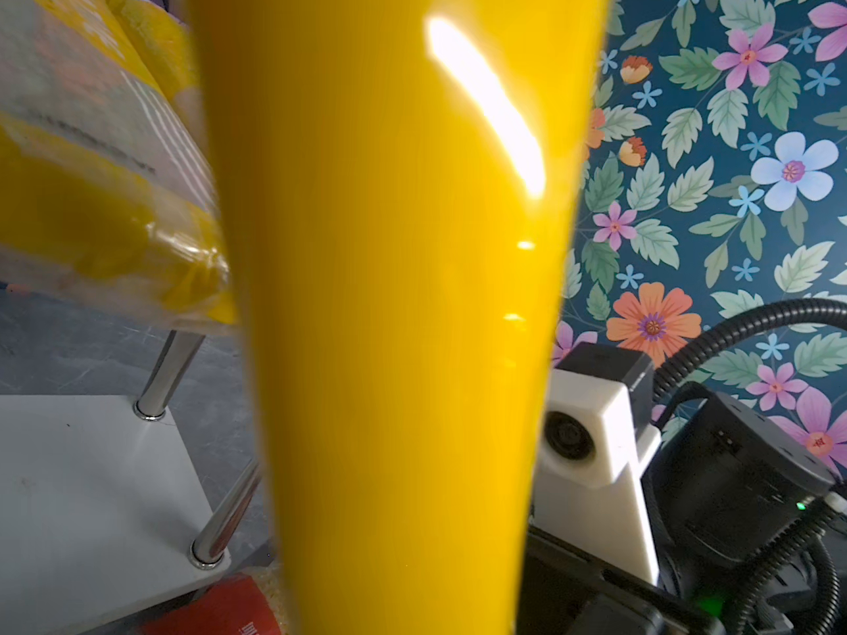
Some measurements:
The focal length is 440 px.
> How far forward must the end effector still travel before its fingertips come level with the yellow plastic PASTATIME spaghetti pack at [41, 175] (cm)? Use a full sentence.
Along the gripper's pointing direction, the yellow plastic PASTATIME spaghetti pack at [41, 175] lies ahead of the fingertips by 2.5 cm.
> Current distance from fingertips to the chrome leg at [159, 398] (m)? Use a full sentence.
Distance from the claw tips to the chrome leg at [159, 398] is estimated at 0.431 m.
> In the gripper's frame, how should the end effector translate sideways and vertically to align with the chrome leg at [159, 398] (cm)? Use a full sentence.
The alignment correction needed for the chrome leg at [159, 398] in the gripper's frame is 25.2 cm left and 15.2 cm down.
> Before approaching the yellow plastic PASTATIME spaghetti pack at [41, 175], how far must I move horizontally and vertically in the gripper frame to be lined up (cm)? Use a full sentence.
Aligning the claw with the yellow plastic PASTATIME spaghetti pack at [41, 175] in the end effector's frame takes 6.8 cm left and 7.8 cm up.
